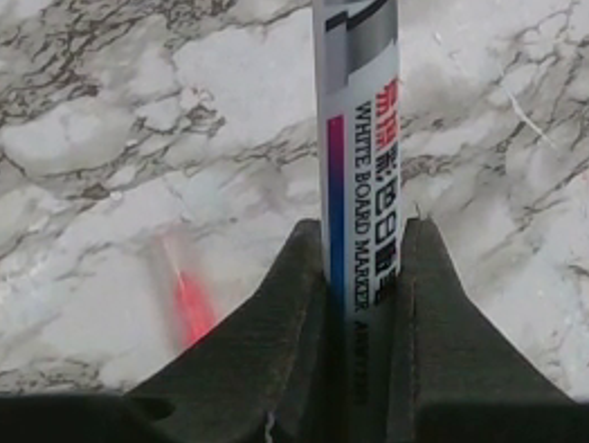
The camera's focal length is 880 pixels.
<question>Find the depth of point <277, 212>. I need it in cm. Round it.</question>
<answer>It's 30 centimetres away.</answer>
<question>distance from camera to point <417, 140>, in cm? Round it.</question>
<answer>About 31 centimetres from the camera.</answer>
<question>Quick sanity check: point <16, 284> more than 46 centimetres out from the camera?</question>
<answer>No</answer>
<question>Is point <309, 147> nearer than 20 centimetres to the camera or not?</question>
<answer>No</answer>
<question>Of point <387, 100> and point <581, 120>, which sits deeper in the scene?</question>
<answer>Point <581, 120> is more distant.</answer>
